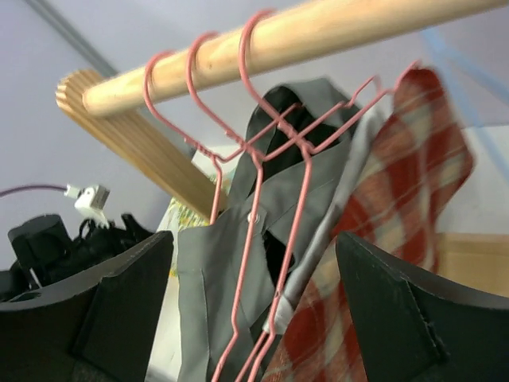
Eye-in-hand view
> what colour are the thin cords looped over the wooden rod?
they're pink.
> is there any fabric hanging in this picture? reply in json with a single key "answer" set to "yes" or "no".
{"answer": "yes"}
> Exercise: find the lateral displacement from the fingertips to the spot at x=215, y=287. Answer in centimetres. Use signs: + is left.
+3.7
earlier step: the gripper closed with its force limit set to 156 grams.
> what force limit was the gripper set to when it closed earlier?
it was set to 156 grams.
> The spot at x=398, y=200, left of the hand or right of it?
right
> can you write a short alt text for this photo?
a gripper's dark fingers reach toward cords and fabric hanging by a round wooden rod.
